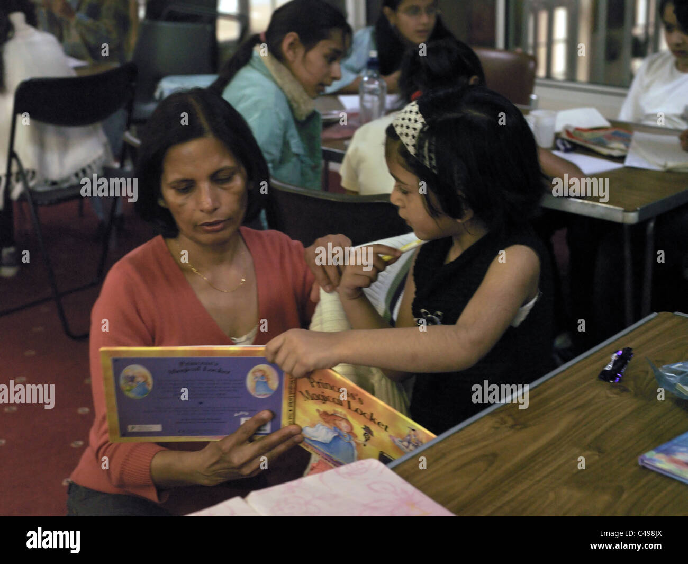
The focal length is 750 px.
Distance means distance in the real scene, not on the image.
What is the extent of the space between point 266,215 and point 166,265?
2.37 feet

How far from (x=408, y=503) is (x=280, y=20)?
6.03 feet

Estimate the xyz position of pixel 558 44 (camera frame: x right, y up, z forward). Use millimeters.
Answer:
(1283, 1424, 4469)

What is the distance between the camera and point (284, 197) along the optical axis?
1789mm

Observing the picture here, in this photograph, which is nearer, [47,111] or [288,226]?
[288,226]

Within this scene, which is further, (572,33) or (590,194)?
(572,33)

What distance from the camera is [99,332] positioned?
1124 millimetres

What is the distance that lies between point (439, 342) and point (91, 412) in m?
1.65

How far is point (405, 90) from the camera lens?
2199 millimetres

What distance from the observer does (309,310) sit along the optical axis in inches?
54.6

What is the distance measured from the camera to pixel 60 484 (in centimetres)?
198

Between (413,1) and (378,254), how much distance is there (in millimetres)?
2387

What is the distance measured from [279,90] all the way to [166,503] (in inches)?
54.2

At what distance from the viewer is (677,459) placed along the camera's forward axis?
2.61 ft

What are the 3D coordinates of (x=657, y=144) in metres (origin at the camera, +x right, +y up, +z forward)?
(0.96, 0.42, 2.29)

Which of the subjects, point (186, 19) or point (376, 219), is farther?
point (186, 19)

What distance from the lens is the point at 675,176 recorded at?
6.61 ft

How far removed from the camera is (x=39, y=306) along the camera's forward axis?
310cm

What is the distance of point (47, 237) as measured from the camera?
12.8ft

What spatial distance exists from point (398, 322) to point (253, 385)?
0.42 m

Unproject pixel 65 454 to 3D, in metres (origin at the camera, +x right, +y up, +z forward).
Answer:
(-0.79, -0.49, 2.12)

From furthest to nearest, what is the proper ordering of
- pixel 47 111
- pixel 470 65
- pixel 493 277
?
pixel 47 111
pixel 470 65
pixel 493 277

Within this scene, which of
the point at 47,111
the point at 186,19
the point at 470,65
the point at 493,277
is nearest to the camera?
the point at 493,277
